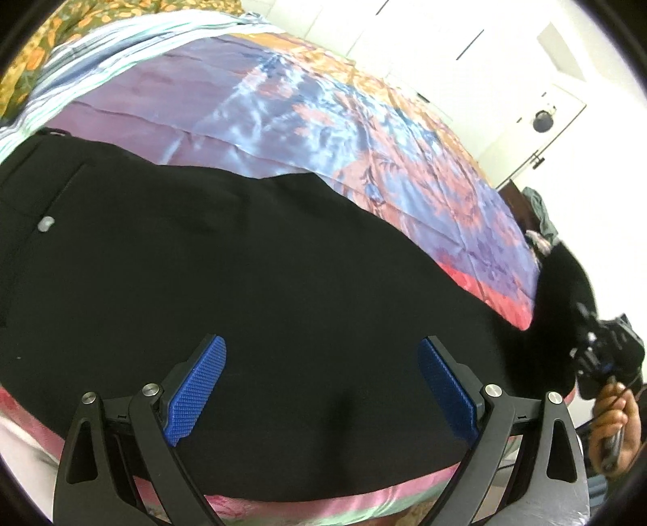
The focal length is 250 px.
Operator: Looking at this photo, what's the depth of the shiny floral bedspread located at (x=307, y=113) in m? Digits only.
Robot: 0.350
